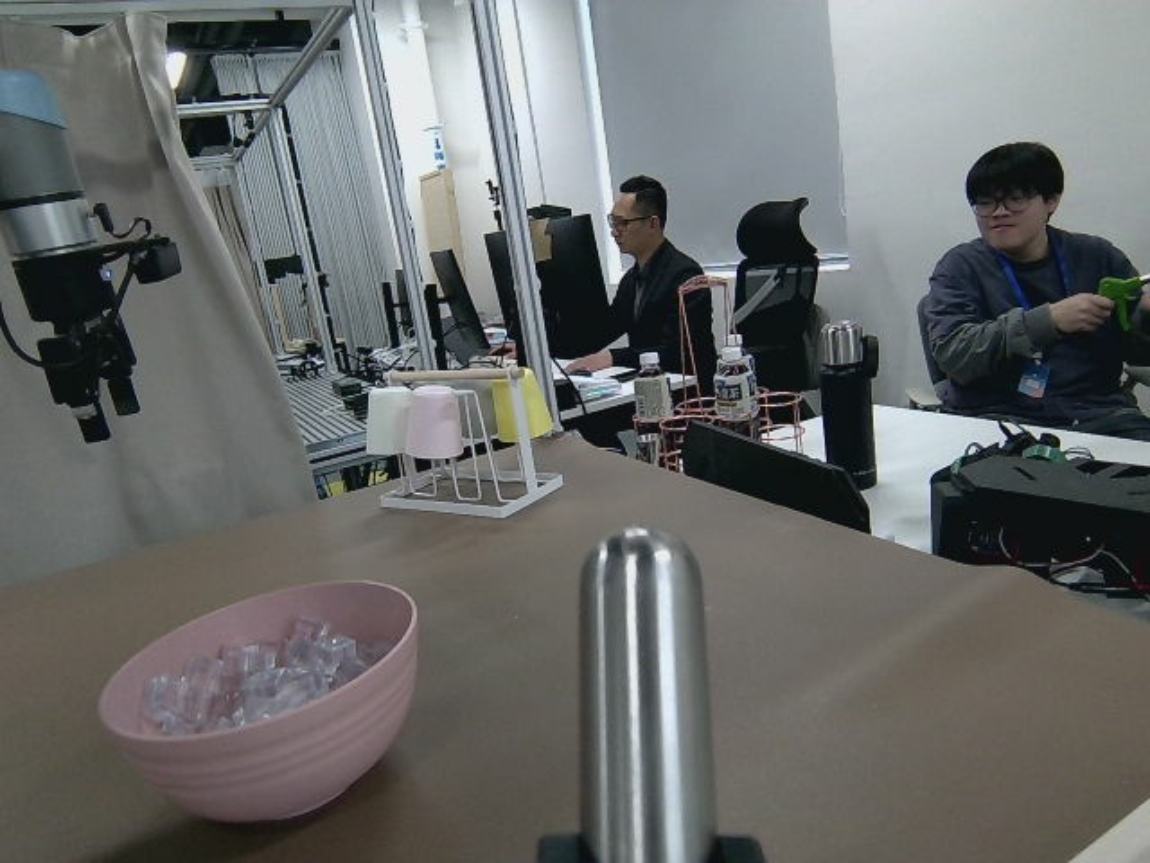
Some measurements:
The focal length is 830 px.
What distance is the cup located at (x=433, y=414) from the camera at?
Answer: Roughly 1062 millimeters.
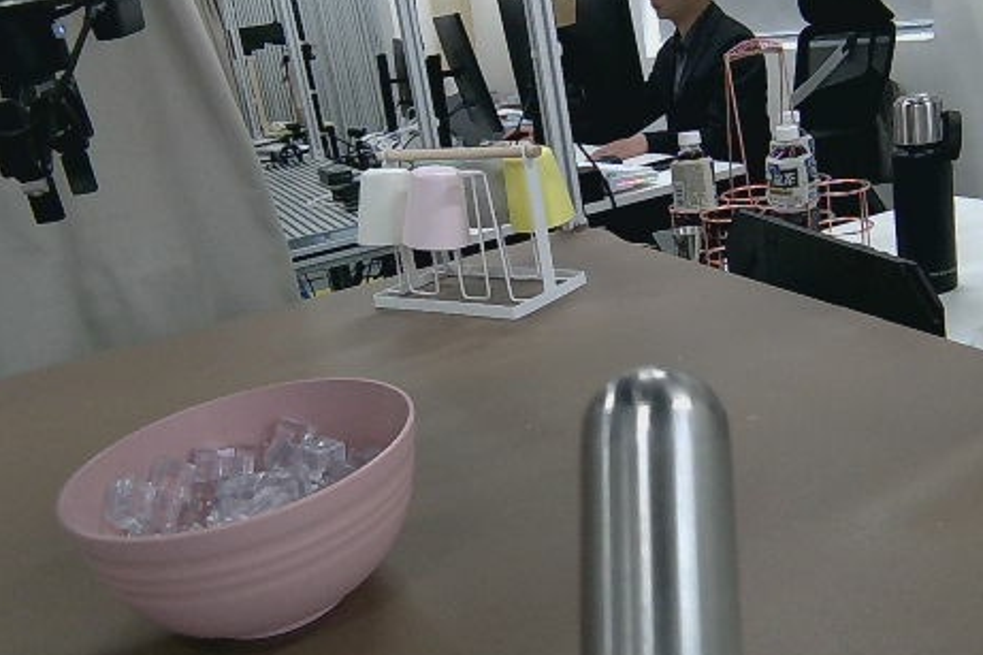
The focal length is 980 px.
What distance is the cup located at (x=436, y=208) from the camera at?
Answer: Roughly 1087 millimeters.
